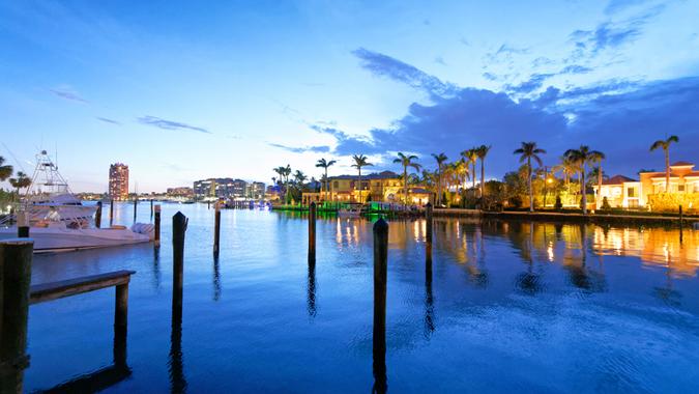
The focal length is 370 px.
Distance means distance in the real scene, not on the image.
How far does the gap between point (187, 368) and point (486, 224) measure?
50.4m

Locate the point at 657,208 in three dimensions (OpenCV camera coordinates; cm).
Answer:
(4362, 169, 5259)

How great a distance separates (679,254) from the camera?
24.3 meters

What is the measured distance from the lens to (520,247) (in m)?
29.0

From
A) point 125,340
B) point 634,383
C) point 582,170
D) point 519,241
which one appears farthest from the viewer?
point 582,170

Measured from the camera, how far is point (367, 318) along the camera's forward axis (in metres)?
11.9

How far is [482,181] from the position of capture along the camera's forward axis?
75.2m

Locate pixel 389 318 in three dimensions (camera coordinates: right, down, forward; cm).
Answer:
(129, 389, 1184)

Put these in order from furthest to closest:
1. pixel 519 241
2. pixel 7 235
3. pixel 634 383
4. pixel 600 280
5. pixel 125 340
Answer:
pixel 519 241, pixel 7 235, pixel 600 280, pixel 125 340, pixel 634 383

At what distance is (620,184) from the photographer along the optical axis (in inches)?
2778

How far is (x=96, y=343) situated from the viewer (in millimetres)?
9727

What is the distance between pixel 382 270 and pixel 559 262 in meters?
17.8

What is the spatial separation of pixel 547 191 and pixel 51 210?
260 feet

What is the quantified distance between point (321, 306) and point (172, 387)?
6.35 m

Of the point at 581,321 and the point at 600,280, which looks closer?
the point at 581,321

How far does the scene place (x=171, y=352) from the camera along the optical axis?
926 cm

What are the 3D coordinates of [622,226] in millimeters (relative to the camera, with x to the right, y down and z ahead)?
(35434, 3825, 48062)

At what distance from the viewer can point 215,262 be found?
22.3 meters

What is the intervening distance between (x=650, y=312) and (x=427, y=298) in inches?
290

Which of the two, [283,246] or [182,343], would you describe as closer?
[182,343]

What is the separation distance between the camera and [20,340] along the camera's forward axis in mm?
4961

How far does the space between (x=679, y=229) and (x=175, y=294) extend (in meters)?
51.2

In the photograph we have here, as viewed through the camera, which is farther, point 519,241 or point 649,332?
point 519,241
